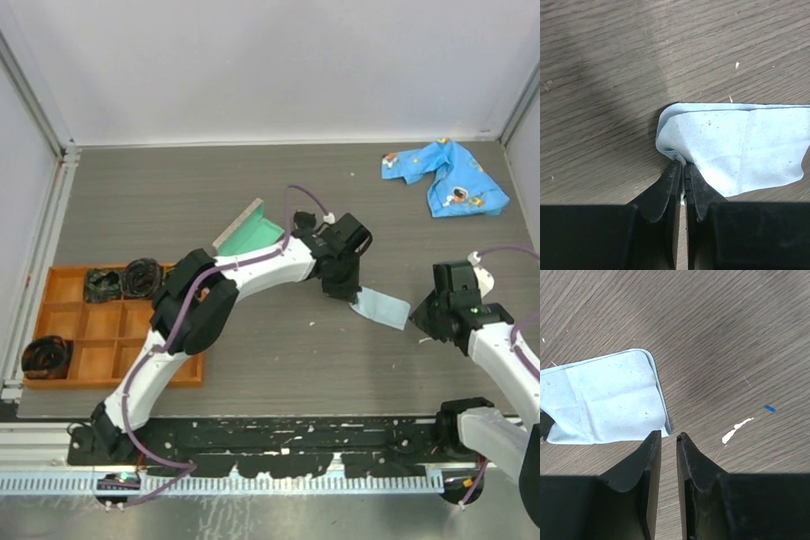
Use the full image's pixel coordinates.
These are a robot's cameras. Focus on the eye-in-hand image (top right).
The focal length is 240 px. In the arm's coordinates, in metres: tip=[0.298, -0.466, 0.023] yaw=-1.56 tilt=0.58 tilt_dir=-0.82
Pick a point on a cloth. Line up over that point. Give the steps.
Cloth: pixel (740, 143)
Spot straight below the gripper: (680, 164)
Gap right in the picture ~ 0.042 m
Gap up in the picture ~ 0.006 m
Picture right, in the arm's axes = (cos(yaw), sin(yaw)) = (cos(-1.56), sin(-1.56)) = (0.011, -1.000)
Picture up, in the arm's axes = (-sin(yaw), cos(yaw)) = (1.000, 0.011)
Move = gap right * picture right + gap up * picture up = 0.042 * (0.011, -1.000) + 0.006 * (1.000, 0.011) = (0.006, -0.042) m
New position = tip + move = (0.298, -0.466) + (0.006, -0.042) = (0.304, -0.508) m
Distance to move = sqrt(0.006**2 + (-0.042)**2) = 0.042 m
Lined up before the move (within 0.02 m)? 0.042 >= 0.02, so no
